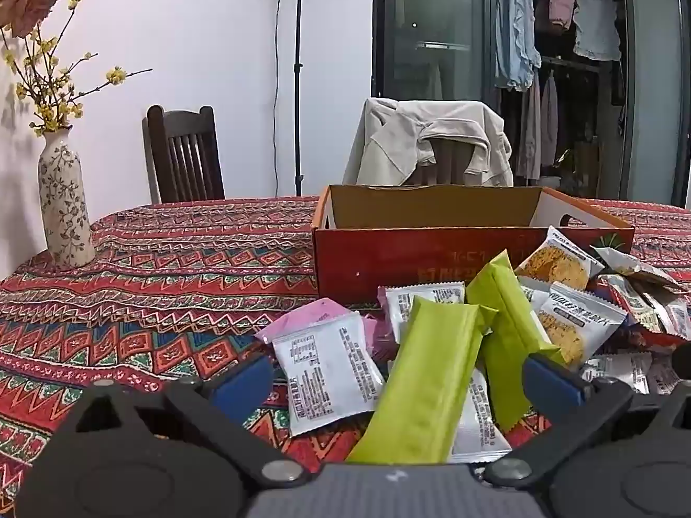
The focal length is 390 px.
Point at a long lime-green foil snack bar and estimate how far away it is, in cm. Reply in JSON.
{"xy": [411, 428], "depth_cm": 16.6}
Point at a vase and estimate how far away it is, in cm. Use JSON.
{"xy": [67, 236], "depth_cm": 38.2}
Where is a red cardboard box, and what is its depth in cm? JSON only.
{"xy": [420, 234], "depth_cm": 32.9}
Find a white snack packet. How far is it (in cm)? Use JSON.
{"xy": [332, 375], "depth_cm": 22.2}
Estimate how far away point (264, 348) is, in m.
0.28
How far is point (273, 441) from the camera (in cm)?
19.0
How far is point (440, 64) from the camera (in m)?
2.02
